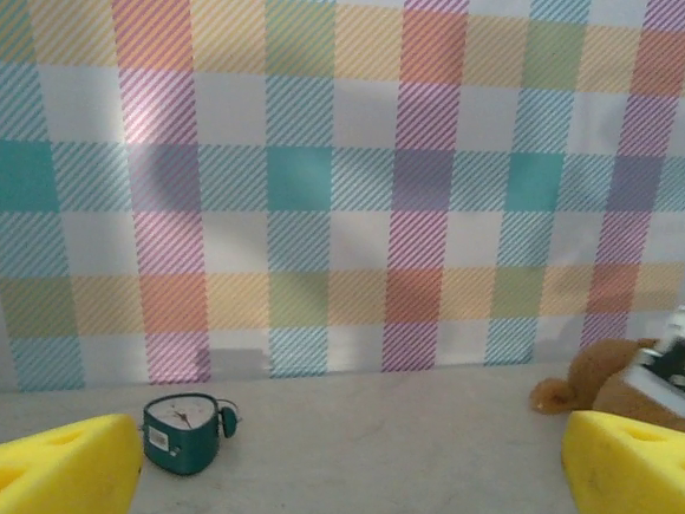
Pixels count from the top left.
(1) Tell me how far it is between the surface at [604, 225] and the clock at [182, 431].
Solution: around 680 millimeters
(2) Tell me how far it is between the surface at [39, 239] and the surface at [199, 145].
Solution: around 239 millimeters
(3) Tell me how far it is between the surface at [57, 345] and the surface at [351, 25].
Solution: around 584 millimeters
